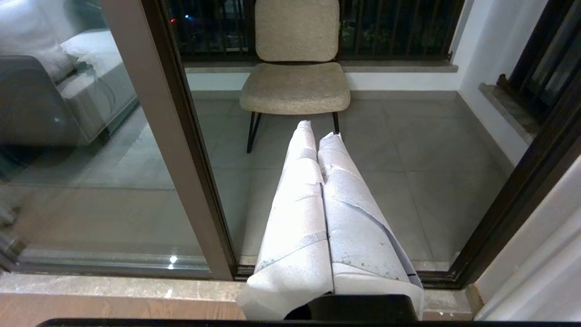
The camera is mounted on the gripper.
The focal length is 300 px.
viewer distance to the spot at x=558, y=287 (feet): 2.4
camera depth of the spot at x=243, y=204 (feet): 5.5
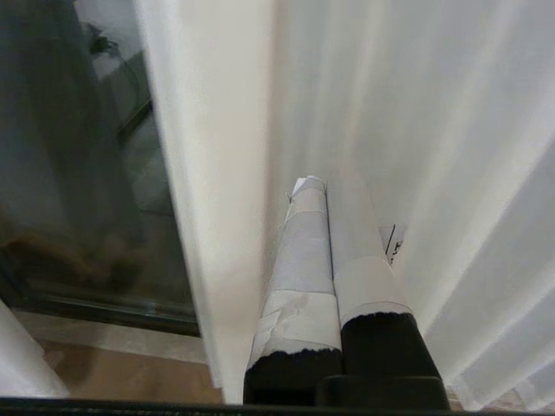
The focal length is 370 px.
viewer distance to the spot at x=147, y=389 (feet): 3.8
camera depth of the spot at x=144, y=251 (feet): 3.4
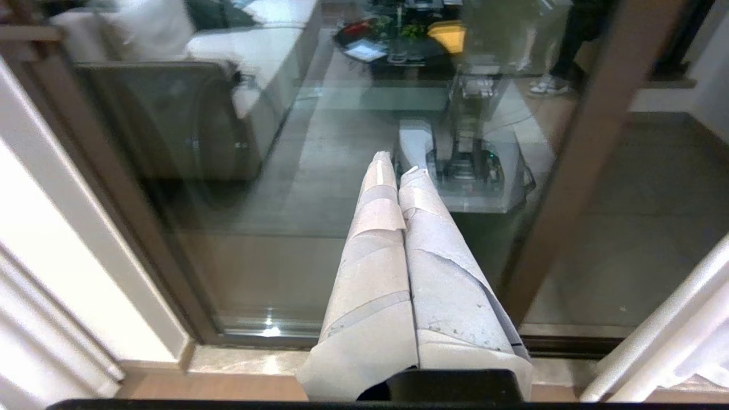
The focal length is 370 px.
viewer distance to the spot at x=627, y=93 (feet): 2.0
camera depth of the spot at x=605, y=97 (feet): 2.0
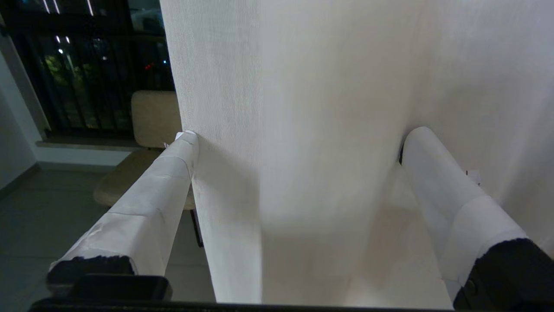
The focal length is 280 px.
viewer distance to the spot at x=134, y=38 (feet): 6.2
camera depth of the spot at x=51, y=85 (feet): 6.8
